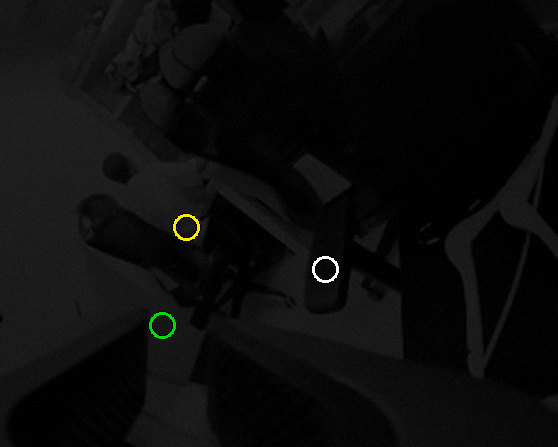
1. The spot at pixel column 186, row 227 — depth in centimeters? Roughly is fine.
About 169 cm.
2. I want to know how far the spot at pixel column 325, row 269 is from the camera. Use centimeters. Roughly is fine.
About 58 cm.
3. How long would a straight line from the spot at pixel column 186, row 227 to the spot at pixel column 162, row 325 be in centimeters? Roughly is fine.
About 58 cm.
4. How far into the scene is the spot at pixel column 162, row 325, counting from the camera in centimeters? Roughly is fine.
About 177 cm.
